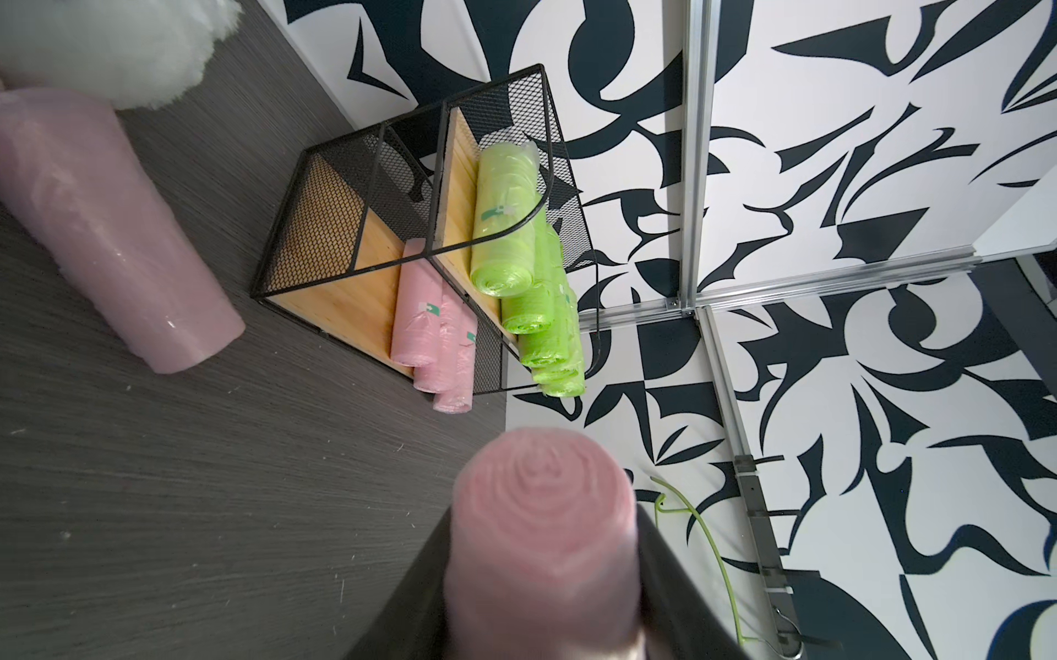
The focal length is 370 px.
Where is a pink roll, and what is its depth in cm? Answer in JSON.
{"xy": [541, 576], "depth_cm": 6.4}
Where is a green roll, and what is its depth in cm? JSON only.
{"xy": [504, 257], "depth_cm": 28.8}
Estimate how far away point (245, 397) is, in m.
0.278
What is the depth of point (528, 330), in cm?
36.0
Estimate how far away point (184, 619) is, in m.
0.226
